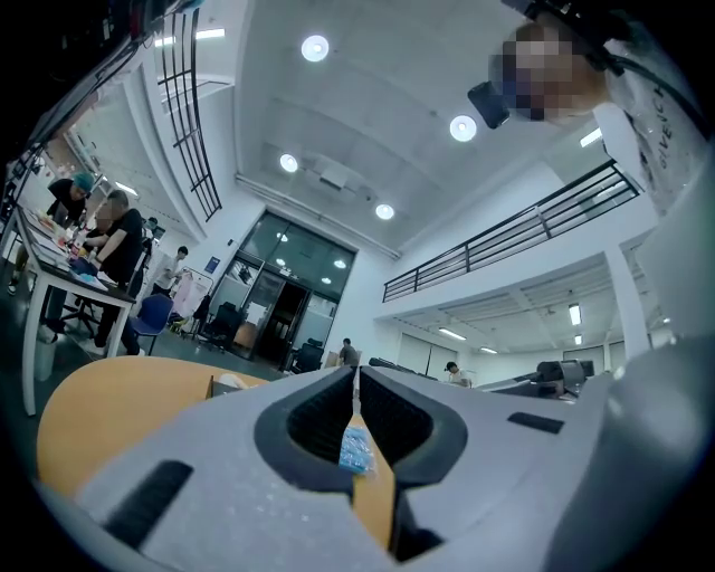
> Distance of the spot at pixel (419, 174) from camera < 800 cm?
Yep.
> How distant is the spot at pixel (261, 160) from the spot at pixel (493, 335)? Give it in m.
8.062 m.
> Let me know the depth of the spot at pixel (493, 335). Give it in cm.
392.4 cm.
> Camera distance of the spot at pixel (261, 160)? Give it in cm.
361.3 cm.
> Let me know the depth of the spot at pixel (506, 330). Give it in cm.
343.8 cm.
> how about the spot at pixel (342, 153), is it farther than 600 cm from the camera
Nope.
